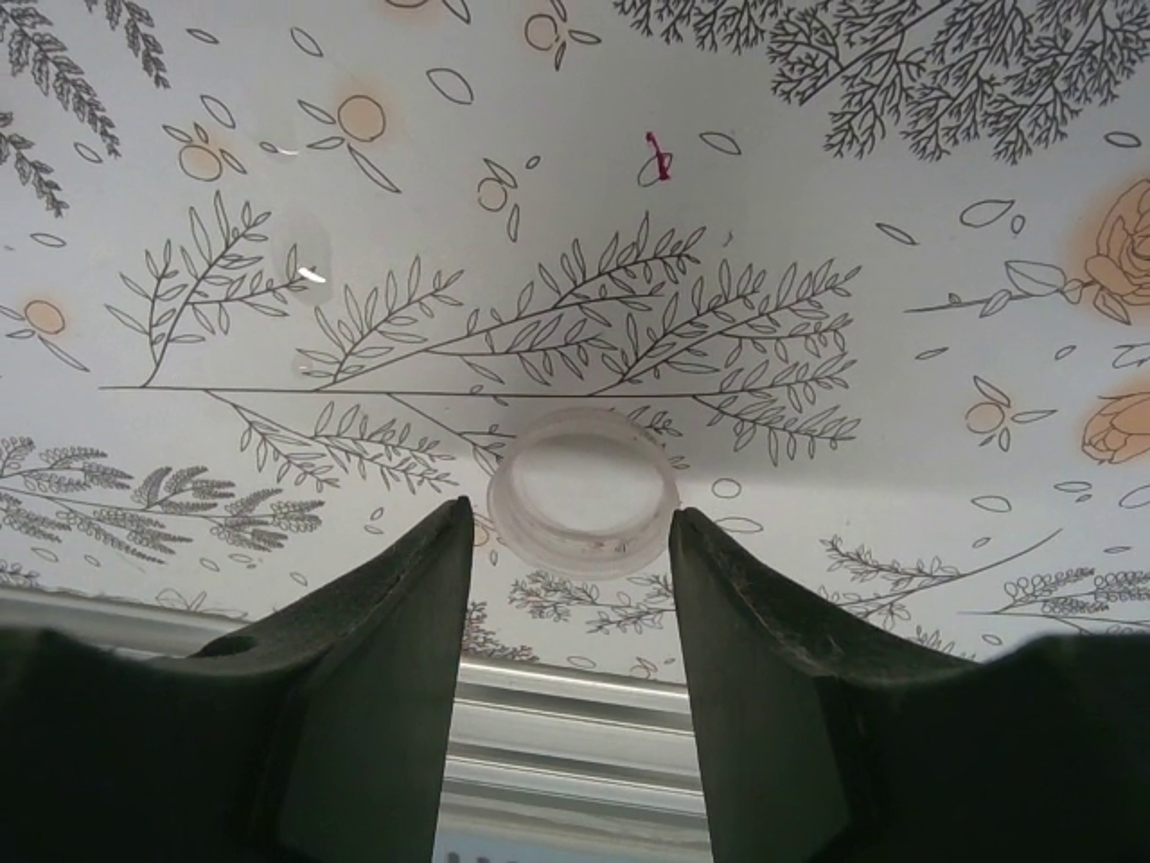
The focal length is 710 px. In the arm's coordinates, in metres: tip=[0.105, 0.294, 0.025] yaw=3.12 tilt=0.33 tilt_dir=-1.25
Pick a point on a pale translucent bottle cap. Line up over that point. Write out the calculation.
Pale translucent bottle cap: at (581, 493)
Going straight down, the gripper lands at: (580, 472)
Gap right in the picture ≈ 0.000 m
Gap up in the picture ≈ -0.006 m
Picture right, in the arm's axes = (cos(yaw), sin(yaw)) = (cos(3.12), sin(3.12)) = (-1.000, 0.022)
Picture up, in the arm's axes = (-sin(yaw), cos(yaw)) = (-0.022, -1.000)
Move = gap right × picture right + gap up × picture up = 0.000 × (-1.000, 0.022) + (-0.006) × (-0.022, -1.000) = (0.000, 0.006) m
Target = tip + move = (0.105, 0.294) + (0.000, 0.006) = (0.105, 0.300) m
Length of the move = √(0.000² + 0.006²) = 0.006 m
Already lined up (within 0.02 m)? 0.006 < 0.02, so yes
